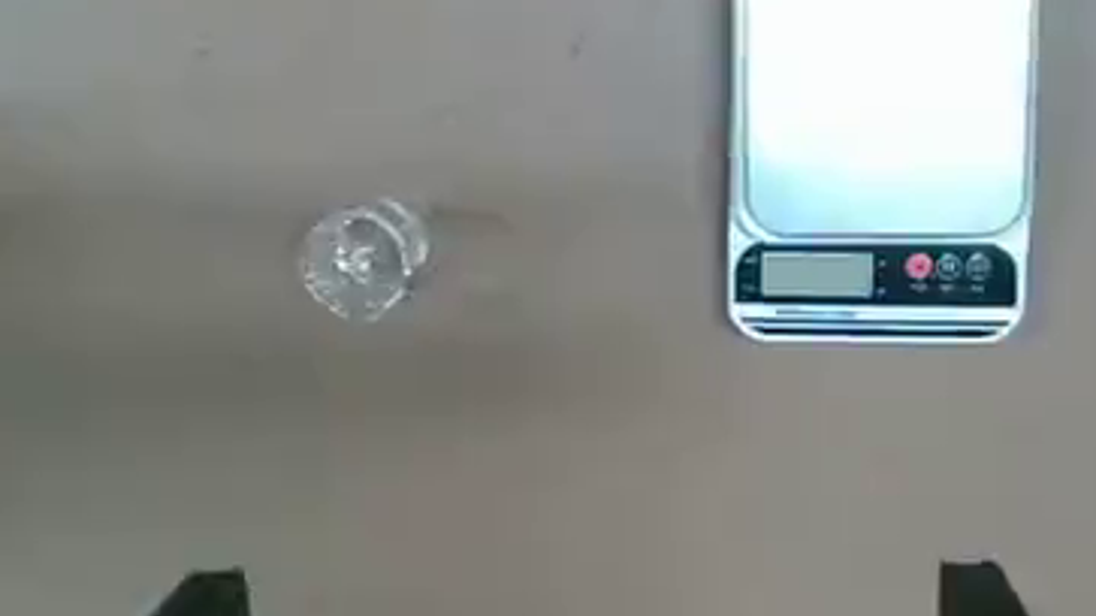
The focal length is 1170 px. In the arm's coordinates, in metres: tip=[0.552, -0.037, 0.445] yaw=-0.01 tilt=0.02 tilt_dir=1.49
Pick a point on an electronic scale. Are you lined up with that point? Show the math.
Electronic scale: pixel (886, 37)
Going straight down, the gripper lands at: (656, 191)
Gap right in the picture ≈ 0.108 m
Gap up in the picture ≈ 0.076 m
Picture right, in the arm's axes = (cos(yaw), sin(yaw)) = (cos(-0.01), sin(-0.01)) = (1.000, -0.010)
Picture up, in the arm's axes = (-sin(yaw), cos(yaw)) = (0.010, 1.000)
Move = gap right × picture right + gap up × picture up = 0.108 × (1.000, -0.010) + 0.076 × (0.010, 1.000) = (0.109, 0.075) m
Goal = tip + move = (0.552, -0.037) + (0.109, 0.075) = (0.661, 0.038) m
Length of the move = √(0.109² + 0.075²) = 0.132 m
Lined up (within 0.02 m)? 0.132 ≥ 0.02, so no
